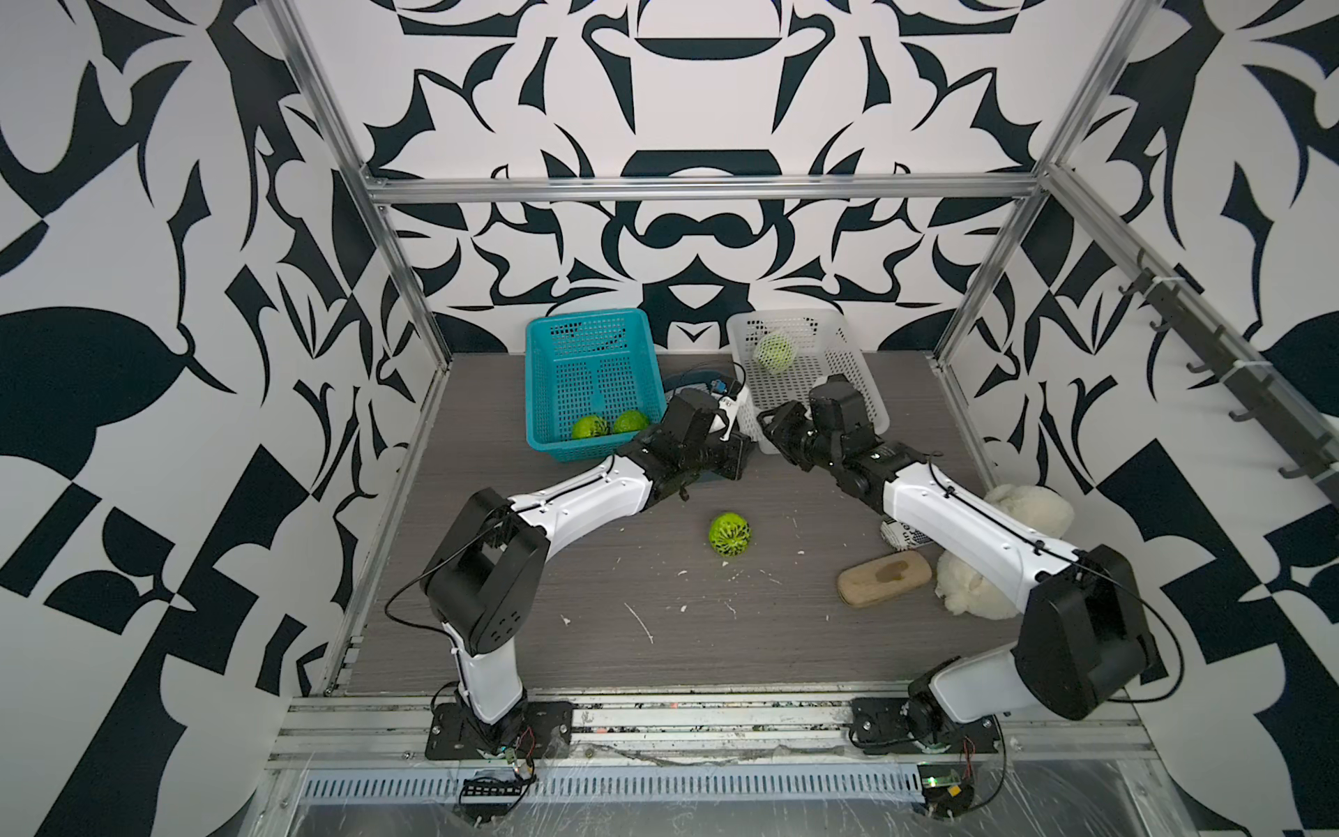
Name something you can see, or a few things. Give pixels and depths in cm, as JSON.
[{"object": "green custard apple", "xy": [729, 536], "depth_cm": 88.0}, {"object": "white foam net sleeve", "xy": [775, 351], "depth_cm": 112.8}, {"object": "green custard apple sleeved", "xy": [775, 353], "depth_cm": 113.1}, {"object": "teal perforated plastic basket", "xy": [579, 365], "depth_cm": 120.1}, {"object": "green custard apple front", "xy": [588, 427], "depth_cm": 101.2}, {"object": "tan sponge block", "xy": [860, 583], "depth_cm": 86.1}]
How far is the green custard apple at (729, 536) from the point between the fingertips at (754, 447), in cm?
15.4
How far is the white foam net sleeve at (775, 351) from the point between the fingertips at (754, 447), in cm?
32.9
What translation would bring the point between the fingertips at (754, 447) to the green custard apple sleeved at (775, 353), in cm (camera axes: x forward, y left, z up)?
26.2, -8.5, 18.1
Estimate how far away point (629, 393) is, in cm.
115.6
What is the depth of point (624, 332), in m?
1.200
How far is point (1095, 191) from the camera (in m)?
0.841
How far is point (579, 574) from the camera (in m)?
0.909
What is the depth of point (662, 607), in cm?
87.2
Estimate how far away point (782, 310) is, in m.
1.176
